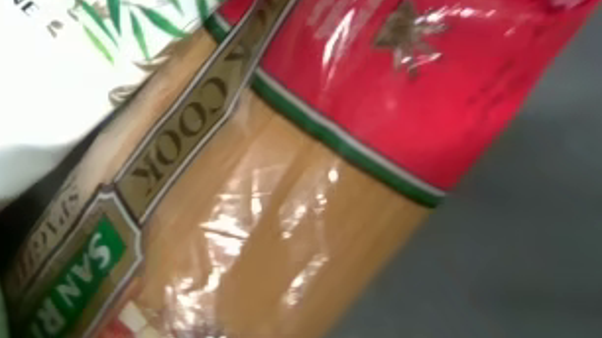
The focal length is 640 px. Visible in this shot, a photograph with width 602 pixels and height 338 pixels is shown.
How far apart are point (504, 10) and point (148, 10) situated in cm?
8.7

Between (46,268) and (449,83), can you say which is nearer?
(449,83)

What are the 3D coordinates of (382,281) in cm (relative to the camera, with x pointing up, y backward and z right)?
(-3.2, -18.6, 2.3)

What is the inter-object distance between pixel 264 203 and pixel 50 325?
76 millimetres

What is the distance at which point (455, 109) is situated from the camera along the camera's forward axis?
0.481 feet

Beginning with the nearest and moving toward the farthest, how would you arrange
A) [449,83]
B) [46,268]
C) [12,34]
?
[449,83]
[12,34]
[46,268]

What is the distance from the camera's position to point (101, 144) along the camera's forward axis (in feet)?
0.600

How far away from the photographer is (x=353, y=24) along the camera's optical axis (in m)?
0.144

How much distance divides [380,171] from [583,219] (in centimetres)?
5.8

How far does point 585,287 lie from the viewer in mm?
170

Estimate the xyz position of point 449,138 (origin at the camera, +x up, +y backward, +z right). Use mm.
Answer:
(7, -150, 35)

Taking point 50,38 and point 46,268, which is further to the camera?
point 46,268

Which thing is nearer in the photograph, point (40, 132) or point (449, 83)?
point (449, 83)

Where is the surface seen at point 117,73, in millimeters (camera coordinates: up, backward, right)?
(26, -171, -50)

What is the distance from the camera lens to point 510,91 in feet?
0.483

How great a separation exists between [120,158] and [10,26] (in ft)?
0.148

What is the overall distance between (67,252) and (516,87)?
12.8cm

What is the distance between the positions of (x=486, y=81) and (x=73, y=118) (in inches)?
4.36

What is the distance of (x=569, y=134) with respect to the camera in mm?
164

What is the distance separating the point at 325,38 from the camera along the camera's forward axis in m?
0.146

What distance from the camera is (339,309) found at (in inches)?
6.59

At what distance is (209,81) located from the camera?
0.528 ft

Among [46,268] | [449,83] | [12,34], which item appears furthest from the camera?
[46,268]
